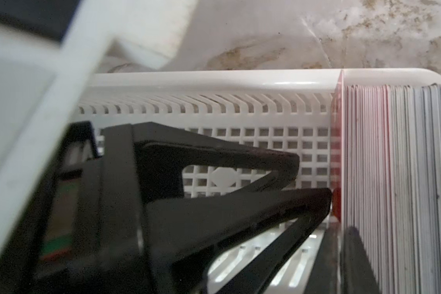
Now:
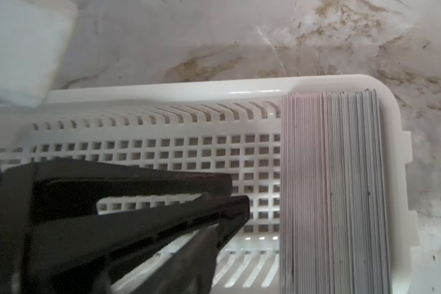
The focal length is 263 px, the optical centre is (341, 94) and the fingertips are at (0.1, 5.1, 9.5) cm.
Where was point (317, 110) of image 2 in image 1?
[381, 104]
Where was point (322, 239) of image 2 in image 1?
[386, 242]
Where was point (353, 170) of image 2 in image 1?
[421, 170]
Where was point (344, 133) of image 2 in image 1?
[410, 130]
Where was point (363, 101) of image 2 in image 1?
[431, 96]
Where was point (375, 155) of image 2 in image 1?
out of view
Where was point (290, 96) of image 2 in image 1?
[351, 87]
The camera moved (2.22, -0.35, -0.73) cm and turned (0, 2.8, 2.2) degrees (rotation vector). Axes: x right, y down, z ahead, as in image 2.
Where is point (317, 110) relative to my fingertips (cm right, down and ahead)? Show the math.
Same point in image 1: (381, 104)
Lens distortion: small
Corrected for the turn = (381, 104) rotated by (0, -2.8, -2.2) degrees = (368, 103)
Parallax in x = 368 - 317 = 51 px
Pixels from centre = 368 - 341 = 27 px
Depth = (focal length × move right - pixels from centre × move ahead) / parallax = (263 × 2.22 - 27 × (-0.73)) / 51 = (583.86 - (-19.71)) / 51 = 603.57 / 51 = 11.8 cm
Right of the camera = (x - centre x) × depth / focal length = (317 - 341) × 11.8 / 263 = -1.1 cm
Down from the camera = (y - centre y) × depth / focal length = (110 - 94) × 11.8 / 263 = 0.7 cm
From the fingertips = (right, down, depth) - fingertips = (-1.1, 0.7, 11.8) - (0.1, 5.1, 9.5) = (-1.2, -4.4, 2.3) cm
Would the fingertips close on that exact spot? no
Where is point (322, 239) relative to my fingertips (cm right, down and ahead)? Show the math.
Same point in image 1: (386, 242)
Lens distortion: small
Corrected for the turn = (386, 242) rotated by (0, -2.8, -2.2) degrees = (378, 239)
Parallax in x = 378 - 322 = 56 px
Pixels from centre = 378 - 341 = 37 px
Depth = (focal length × move right - pixels from centre × move ahead) / parallax = (263 × 2.22 - 37 × (-0.73)) / 56 = (583.86 - (-27.01)) / 56 = 610.87 / 56 = 10.9 cm
Right of the camera ≈ -0.8 cm
Down from the camera ≈ 5.6 cm
From the fingertips = (right, down, depth) - fingertips = (-0.8, 5.6, 10.9) - (0.1, 5.1, 9.5) = (-0.9, 0.5, 1.4) cm
Would the fingertips close on that exact spot? maybe
